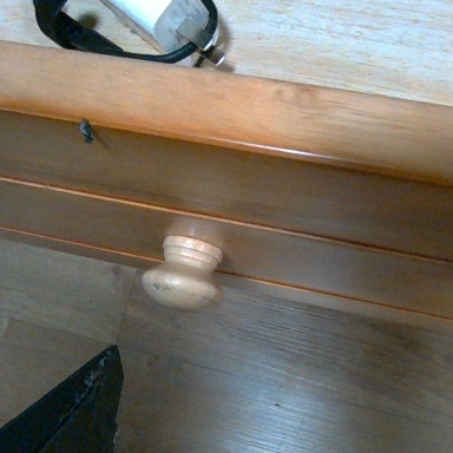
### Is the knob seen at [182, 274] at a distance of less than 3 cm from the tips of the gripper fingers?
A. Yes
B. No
B. No

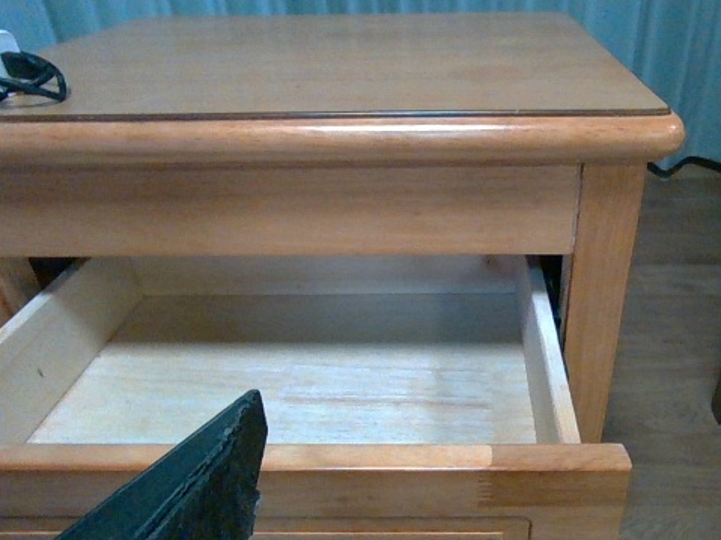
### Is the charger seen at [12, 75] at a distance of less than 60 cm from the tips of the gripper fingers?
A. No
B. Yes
B. Yes

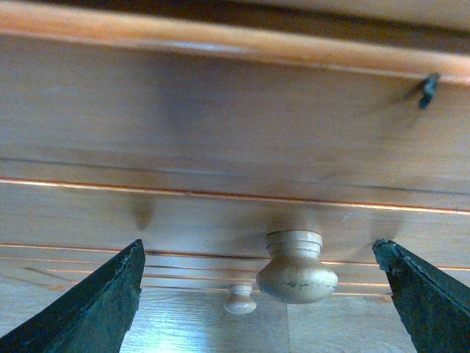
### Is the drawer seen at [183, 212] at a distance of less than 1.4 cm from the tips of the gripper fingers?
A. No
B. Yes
A. No

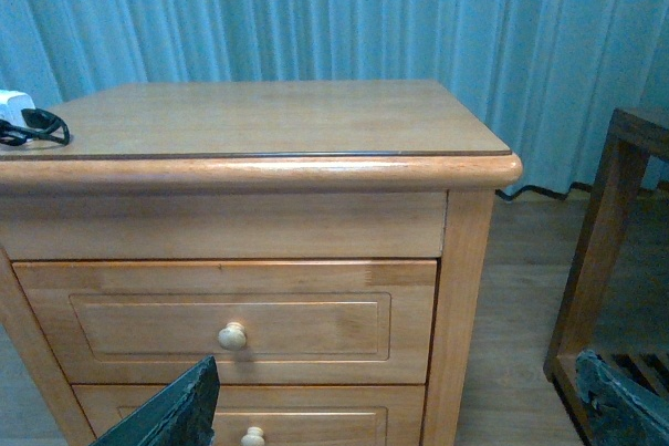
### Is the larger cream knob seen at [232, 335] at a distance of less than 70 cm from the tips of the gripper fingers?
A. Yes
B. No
A. Yes

